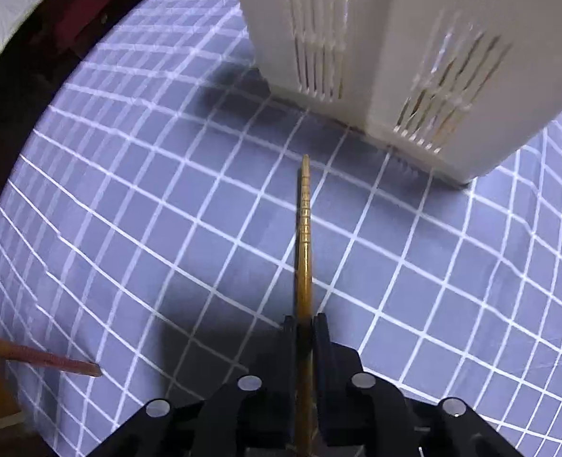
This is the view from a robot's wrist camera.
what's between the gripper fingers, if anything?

a thin golden-brown chopstick

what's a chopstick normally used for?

It's used as one of a pair to pick up and eat food.

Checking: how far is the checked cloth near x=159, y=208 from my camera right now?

Approx. 15.9 cm

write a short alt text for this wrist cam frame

A black gripper over a blue and white checked cloth, with a thin brown stick between its fingers and a white slotted object nearby.

